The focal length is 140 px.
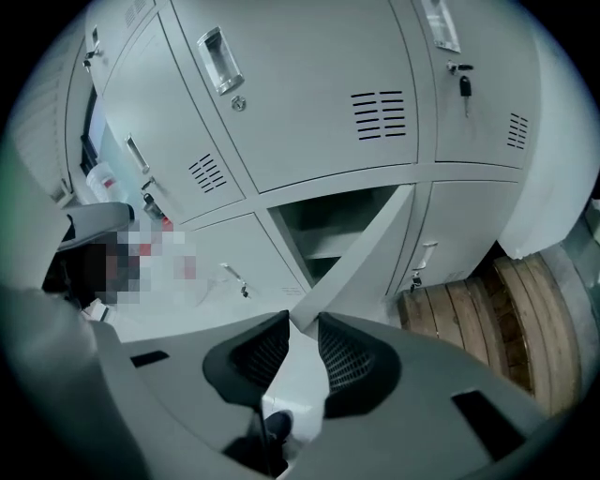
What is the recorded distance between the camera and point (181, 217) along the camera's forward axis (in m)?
0.33

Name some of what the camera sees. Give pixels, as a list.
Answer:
- open locker door (362, 259)

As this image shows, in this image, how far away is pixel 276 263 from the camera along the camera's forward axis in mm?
412

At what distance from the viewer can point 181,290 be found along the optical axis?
0.83 m

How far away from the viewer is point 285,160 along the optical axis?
0.21 m

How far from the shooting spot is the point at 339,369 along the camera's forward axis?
0.244 feet

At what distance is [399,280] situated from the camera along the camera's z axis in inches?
15.88

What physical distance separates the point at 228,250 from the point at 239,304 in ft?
1.61

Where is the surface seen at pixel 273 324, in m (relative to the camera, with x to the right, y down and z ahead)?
(-0.019, 0.056, 0.086)

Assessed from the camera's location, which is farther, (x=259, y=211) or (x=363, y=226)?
(x=363, y=226)

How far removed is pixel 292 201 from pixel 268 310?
58.8cm

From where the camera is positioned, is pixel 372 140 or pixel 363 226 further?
pixel 363 226

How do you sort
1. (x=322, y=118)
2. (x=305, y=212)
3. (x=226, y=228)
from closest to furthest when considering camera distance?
(x=322, y=118)
(x=226, y=228)
(x=305, y=212)

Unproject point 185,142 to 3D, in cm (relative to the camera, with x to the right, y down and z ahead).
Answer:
(-21.8, -18.3, 18.9)

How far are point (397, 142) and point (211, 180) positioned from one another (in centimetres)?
33.2

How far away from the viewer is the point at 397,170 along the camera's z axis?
18.6 centimetres

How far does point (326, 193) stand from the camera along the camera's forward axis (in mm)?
236

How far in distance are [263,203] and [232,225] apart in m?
0.11
